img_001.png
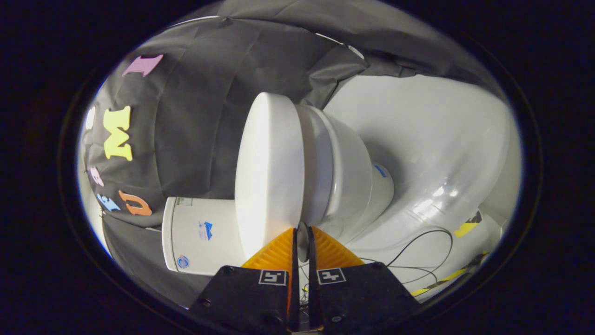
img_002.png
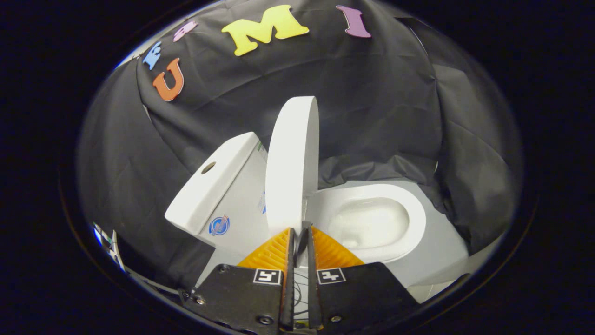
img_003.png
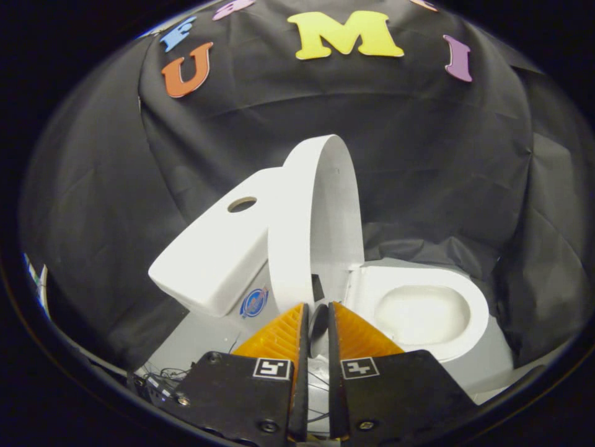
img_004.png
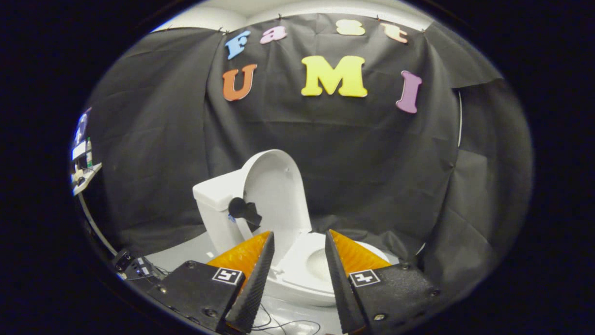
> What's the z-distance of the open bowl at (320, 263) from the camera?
21.6 inches
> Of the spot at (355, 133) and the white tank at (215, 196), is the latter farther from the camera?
no
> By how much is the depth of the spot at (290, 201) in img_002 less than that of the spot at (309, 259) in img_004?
14.3 inches
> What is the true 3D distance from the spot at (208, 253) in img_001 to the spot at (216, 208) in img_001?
8.6 inches
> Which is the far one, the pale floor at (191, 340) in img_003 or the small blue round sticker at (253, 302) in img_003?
the pale floor
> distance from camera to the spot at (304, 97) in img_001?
35.0 inches
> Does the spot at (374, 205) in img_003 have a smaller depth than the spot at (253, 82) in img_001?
no
